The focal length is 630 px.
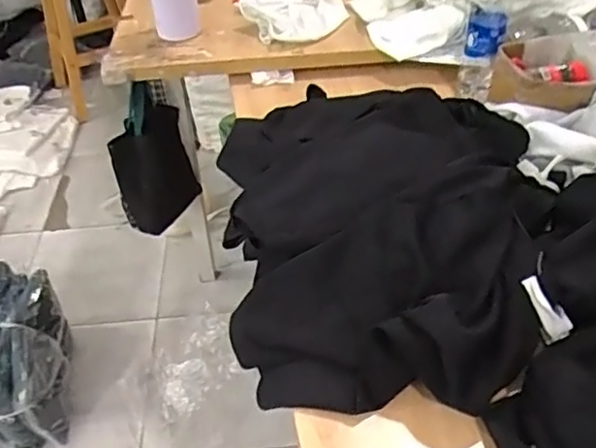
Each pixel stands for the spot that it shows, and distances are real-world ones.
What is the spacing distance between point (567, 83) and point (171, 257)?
47.99 inches

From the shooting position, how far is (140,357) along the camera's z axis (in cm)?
156.6

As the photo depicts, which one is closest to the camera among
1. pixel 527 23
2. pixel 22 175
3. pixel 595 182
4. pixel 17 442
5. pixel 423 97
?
pixel 595 182

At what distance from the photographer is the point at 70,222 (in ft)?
6.335

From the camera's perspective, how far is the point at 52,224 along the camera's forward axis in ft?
6.298

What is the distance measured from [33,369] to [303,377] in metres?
0.836

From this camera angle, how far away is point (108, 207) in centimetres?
193.0

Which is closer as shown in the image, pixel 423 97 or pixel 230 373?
pixel 423 97

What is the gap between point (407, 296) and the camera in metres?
0.650

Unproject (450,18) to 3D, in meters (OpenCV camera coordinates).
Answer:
(0.262, -0.353, 1.078)

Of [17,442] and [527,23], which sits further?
[17,442]

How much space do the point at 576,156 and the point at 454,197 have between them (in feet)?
0.754

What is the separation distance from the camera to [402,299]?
2.122 ft

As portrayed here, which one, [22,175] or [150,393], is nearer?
[150,393]

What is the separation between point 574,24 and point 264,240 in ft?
2.166

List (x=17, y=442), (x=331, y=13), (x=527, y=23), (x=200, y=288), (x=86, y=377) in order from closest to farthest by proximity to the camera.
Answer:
(x=527, y=23)
(x=331, y=13)
(x=17, y=442)
(x=86, y=377)
(x=200, y=288)

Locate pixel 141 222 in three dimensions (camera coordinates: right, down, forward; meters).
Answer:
(-0.358, -0.003, 1.429)

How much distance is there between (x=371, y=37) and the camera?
115.3cm

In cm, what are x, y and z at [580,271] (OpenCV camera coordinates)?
(29.3, 4.9, 65.7)

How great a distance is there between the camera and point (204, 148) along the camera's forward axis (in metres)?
2.305

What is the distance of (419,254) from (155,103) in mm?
830

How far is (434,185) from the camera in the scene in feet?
2.418

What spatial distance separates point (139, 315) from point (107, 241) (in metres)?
0.316
